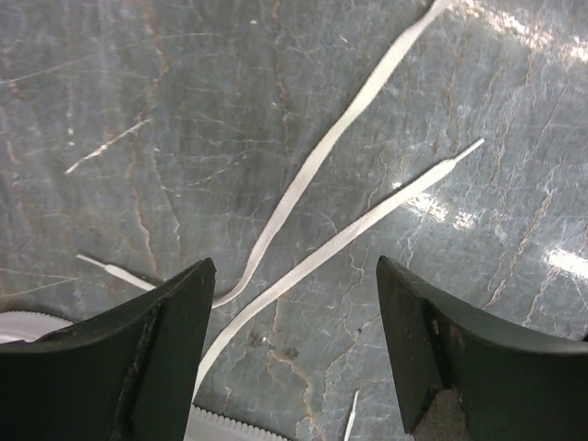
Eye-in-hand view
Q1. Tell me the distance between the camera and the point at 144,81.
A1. I'd estimate 19.0 cm.

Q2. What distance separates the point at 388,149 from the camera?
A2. 19.1 cm or so.

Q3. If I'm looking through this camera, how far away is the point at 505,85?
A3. Estimated at 17.4 cm.

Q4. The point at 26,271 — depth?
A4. The point at 26,271 sits about 24.8 cm away.

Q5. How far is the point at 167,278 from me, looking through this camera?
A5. About 23.7 cm from the camera.

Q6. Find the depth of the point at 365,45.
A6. Close to 17.3 cm.

